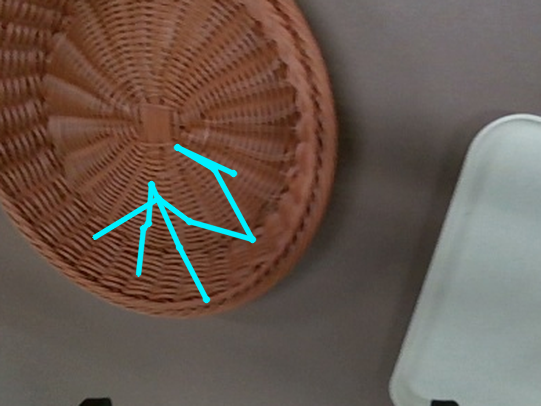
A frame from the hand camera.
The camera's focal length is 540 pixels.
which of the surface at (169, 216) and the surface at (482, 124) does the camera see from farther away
The surface at (169, 216)

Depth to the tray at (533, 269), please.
37.8 centimeters

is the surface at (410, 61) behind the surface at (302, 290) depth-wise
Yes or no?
No

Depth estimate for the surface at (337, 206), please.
41.4 centimeters

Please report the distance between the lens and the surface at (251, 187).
41.9 centimeters

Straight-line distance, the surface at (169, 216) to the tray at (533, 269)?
28.9 centimeters

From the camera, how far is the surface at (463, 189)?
37.8 centimeters

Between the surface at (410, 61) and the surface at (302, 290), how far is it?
20.1 centimeters

